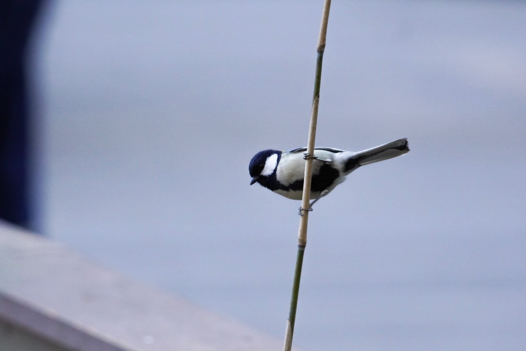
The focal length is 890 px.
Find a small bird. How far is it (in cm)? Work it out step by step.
Location: (324, 167)
Opposite edges: (251, 180), (407, 152)
Span in pixels = √((407 - 251)² + (180 - 152)²) = 158 px
Real span ≈ 13.5 cm
Distance from the camera = focal length · real span / span in pixels = 890 · 13.5 / 158 = 76.0 cm
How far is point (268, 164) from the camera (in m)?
0.759
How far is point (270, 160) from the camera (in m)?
0.757
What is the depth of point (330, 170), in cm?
75.3
